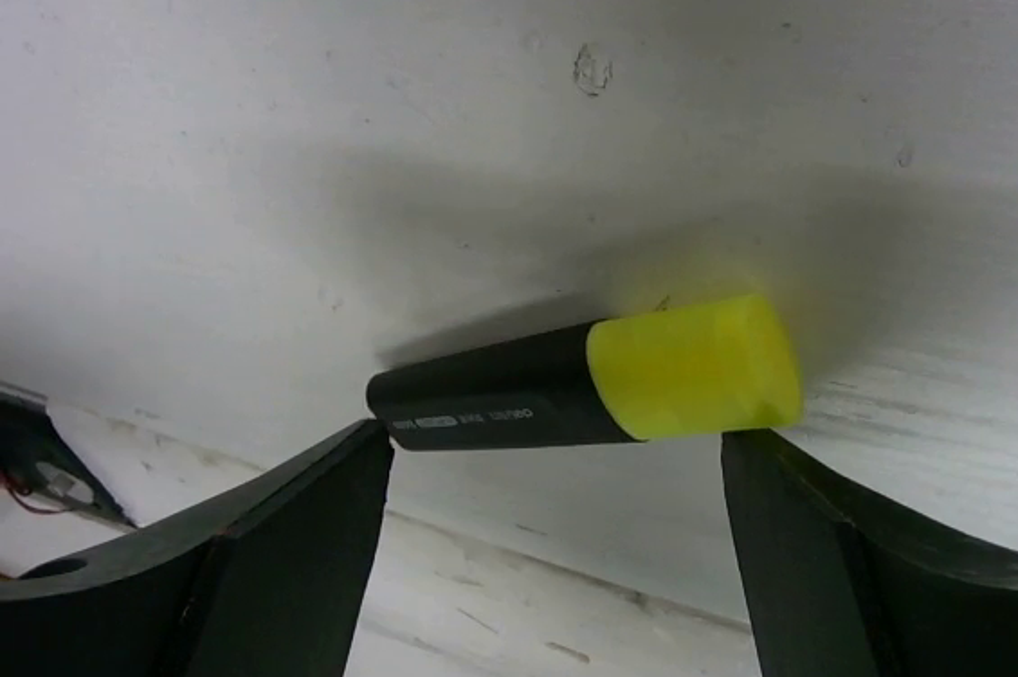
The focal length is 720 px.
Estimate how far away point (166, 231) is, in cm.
17.5
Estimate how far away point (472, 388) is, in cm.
15.1
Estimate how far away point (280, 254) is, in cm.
16.4
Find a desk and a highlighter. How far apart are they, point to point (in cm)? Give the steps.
Desk: at (361, 81), depth ≈ 12.2 cm
Highlighter: at (577, 388), depth ≈ 13.5 cm
Gap across the image ≈ 6.5 cm
Depth gap = 13.5 - 12.2 = 1.3 cm
Distance = sqrt(gap across the image^2 + depth gap^2) = sqrt(6.5^2 + 1.3^2) = 6.6 cm
